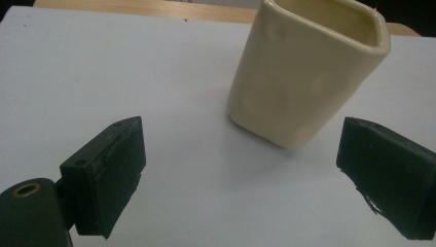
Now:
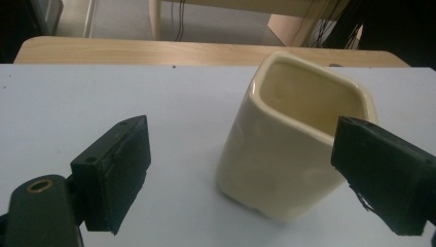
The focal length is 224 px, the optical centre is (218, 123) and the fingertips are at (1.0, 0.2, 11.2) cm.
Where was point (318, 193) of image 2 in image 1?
[327, 108]
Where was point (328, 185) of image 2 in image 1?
[341, 96]
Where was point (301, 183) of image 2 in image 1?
[311, 96]
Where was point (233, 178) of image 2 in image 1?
[244, 102]
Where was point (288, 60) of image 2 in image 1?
out of view
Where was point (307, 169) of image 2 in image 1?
[319, 77]
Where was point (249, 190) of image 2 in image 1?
[259, 114]
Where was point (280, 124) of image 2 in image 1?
[295, 22]
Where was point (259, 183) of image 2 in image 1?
[270, 103]
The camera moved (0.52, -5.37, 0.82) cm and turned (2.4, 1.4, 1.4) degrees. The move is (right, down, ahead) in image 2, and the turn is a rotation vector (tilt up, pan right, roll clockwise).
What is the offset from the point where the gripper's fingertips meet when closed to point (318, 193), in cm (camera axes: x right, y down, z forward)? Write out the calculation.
Same point in image 1: (327, 108)
Lens distortion: small
Corrected for the turn = (327, 108) rotated by (-2.4, -1.4, -1.4) degrees = (320, 115)
Parallax in y = 115 - 193 = -78 px
Pixels from centre = 115 - 123 = -8 px
Depth = (focal length · move down - pixels from centre · move ahead) / parallax = (224 · (-5.37) - (-8) · 0.82) / (-78) = (-1202.88 - (-6.56)) / (-78) = -1196.32 / (-78) = 15.3 cm
Right of the camera = (x - centre x) · depth / focal length = (318 - 218) · 15.3 / 224 = 6.8 cm
Down from the camera = (y - centre y) · depth / focal length = (193 - 123) · 15.3 / 224 = 4.8 cm
From the fingertips = (right, down, depth) - fingertips = (6.8, 4.8, 15.3) - (1.0, 0.2, 11.2) = (5.8, 4.6, 4.1) cm
Is that point where the fingertips would close? no
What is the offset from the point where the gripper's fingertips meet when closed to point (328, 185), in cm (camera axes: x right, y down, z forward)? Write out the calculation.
Same point in image 1: (341, 96)
Lens distortion: small
Corrected for the turn = (341, 96) rotated by (-2.4, -1.4, -1.4) degrees = (333, 103)
Parallax in y = 103 - 185 = -82 px
Pixels from centre = 103 - 123 = -20 px
Depth = (focal length · move down - pixels from centre · move ahead) / parallax = (224 · (-5.37) - (-20) · 0.82) / (-82) = (-1202.88 - (-16.4)) / (-82) = -1186.48 / (-82) = 14.5 cm
Right of the camera = (x - centre x) · depth / focal length = (328 - 218) · 14.5 / 224 = 7.1 cm
Down from the camera = (y - centre y) · depth / focal length = (185 - 123) · 14.5 / 224 = 4.0 cm
From the fingertips = (right, down, depth) - fingertips = (7.1, 4.0, 14.5) - (1.0, 0.2, 11.2) = (6.1, 3.8, 3.3) cm
Is that point where the fingertips would close? no
